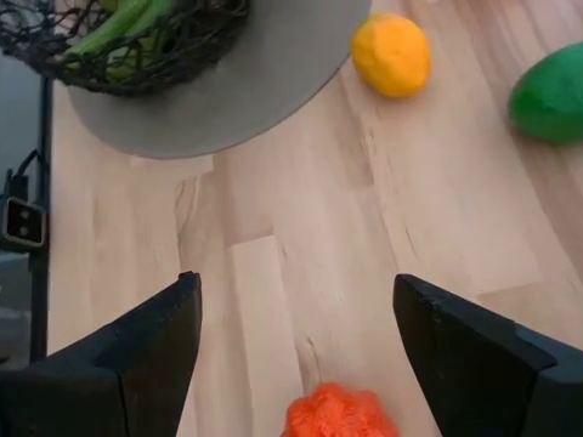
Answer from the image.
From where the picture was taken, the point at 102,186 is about 40.3 centimetres away.
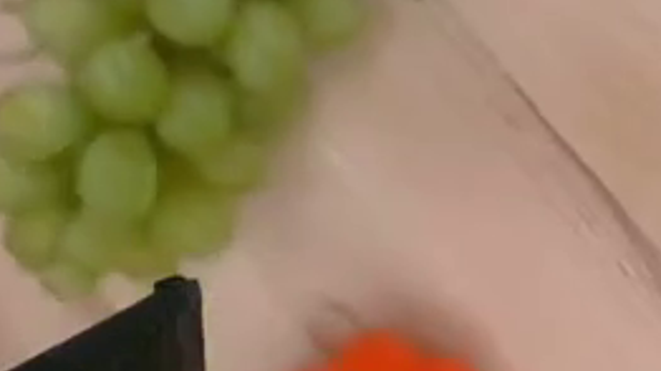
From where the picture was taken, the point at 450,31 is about 21.5 centimetres away.
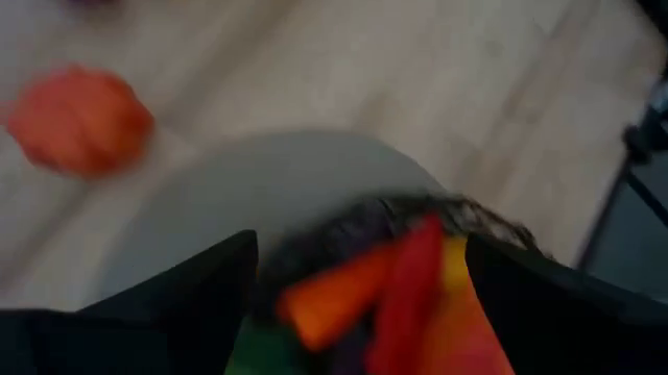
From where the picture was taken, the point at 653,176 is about 48.8 centimetres away.
